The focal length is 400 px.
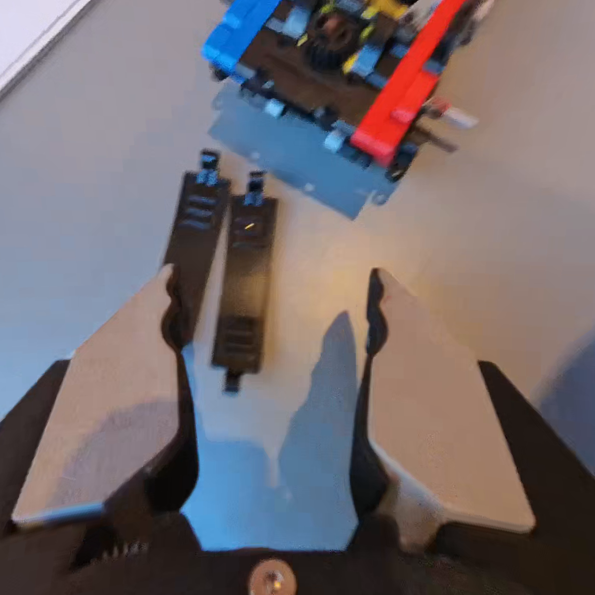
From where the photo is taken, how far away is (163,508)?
6.9 cm

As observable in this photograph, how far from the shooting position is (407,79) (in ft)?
0.535

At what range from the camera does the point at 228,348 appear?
183mm

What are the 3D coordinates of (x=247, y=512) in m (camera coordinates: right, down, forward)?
(-0.024, 0.097, 0.176)

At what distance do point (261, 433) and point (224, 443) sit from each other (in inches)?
0.70

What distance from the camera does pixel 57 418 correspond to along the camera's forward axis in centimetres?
7.3

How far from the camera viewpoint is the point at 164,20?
21.9cm

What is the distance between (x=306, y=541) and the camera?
175 millimetres

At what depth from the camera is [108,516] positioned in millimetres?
59

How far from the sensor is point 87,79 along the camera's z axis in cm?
21.2

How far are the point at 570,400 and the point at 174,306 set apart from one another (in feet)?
0.607

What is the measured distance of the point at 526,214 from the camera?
206 millimetres

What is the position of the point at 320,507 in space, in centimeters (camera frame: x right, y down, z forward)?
(0.9, 9.5, 17.8)

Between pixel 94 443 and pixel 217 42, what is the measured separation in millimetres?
161

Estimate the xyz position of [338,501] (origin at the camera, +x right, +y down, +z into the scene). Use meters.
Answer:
(0.017, 0.093, 0.179)
